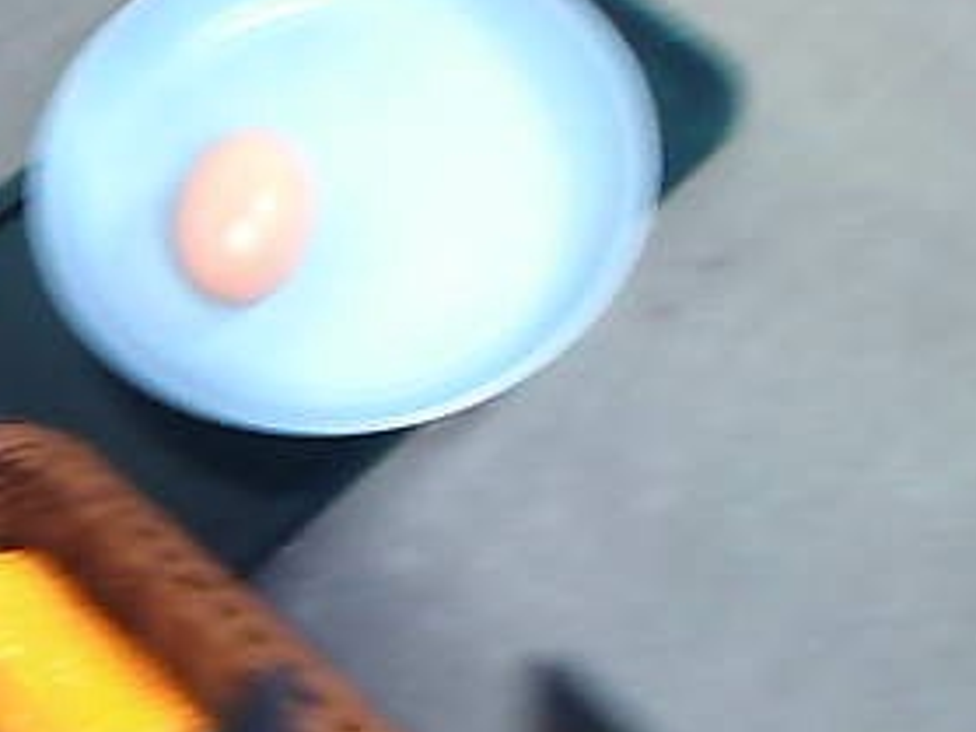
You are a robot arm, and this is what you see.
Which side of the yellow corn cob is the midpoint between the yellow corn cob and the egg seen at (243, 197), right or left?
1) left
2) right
2

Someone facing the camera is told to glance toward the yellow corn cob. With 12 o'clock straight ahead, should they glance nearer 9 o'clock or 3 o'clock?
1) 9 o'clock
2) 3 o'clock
2

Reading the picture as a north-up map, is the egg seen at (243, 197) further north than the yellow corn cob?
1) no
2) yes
2

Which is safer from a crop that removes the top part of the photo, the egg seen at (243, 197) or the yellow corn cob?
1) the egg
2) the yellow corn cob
2

